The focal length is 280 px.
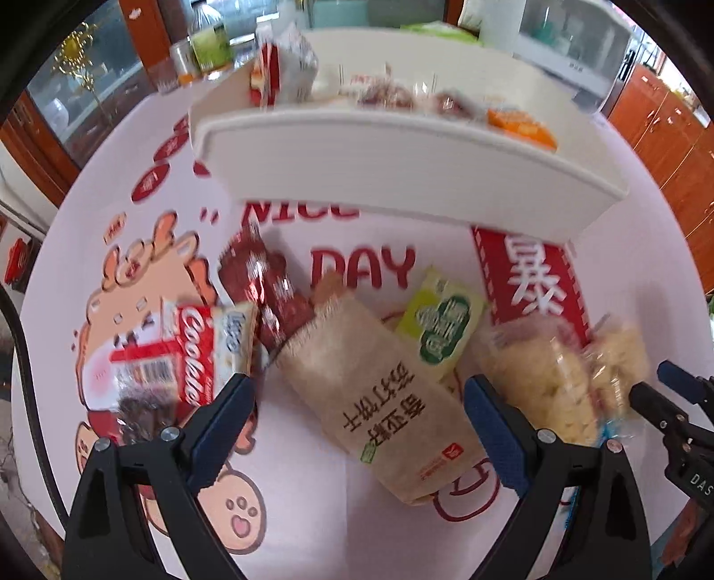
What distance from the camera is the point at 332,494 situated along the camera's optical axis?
0.13 m

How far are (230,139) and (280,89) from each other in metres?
0.09

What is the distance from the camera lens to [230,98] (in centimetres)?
16.5

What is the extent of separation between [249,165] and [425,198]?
12.0cm

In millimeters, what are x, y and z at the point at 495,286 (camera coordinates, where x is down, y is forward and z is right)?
(-11, 172, 97)

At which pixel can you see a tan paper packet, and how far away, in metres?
[379, 401], 0.123 metres

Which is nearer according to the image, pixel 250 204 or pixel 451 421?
pixel 451 421

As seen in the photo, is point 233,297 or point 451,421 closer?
point 451,421

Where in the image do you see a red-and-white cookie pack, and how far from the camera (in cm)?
[178, 352], 14.1 cm

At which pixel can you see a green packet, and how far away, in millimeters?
(440, 325), 145 millimeters

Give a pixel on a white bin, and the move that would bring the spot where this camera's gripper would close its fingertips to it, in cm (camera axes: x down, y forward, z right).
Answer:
[401,178], offset (-11.1, 2.5, 2.9)

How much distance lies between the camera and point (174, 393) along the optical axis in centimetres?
13.6

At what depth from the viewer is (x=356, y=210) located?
7.72 inches

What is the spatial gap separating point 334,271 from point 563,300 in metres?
0.17

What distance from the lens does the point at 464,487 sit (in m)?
0.13

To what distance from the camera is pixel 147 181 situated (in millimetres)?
231

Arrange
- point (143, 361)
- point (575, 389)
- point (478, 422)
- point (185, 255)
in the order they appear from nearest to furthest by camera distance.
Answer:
point (478, 422), point (575, 389), point (143, 361), point (185, 255)

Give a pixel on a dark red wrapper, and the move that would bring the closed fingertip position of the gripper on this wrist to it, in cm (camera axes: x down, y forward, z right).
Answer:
[263,285], offset (-4.5, 2.4, -5.3)

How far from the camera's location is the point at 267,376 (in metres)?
0.15

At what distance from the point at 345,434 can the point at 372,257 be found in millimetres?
112

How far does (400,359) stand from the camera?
0.13m

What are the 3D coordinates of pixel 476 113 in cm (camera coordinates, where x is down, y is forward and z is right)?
(-16.3, 17.9, 10.5)
